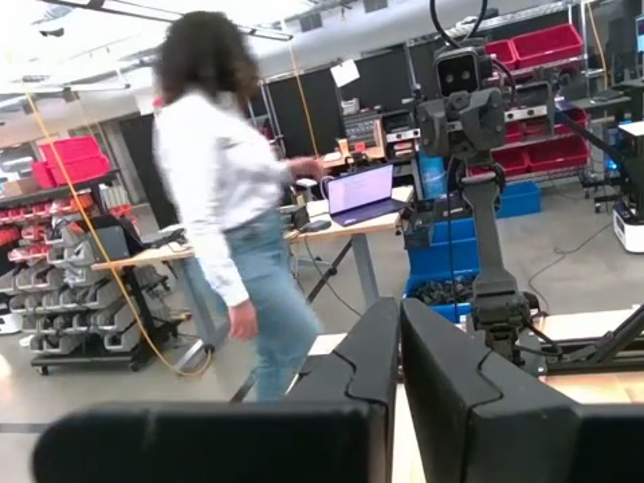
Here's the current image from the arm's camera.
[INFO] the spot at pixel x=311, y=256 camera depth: 385 cm
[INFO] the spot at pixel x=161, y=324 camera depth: 313 cm
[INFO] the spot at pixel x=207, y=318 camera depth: 294 cm
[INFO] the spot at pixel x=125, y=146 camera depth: 550 cm
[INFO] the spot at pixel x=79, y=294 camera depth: 280 cm
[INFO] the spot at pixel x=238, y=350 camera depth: 283 cm
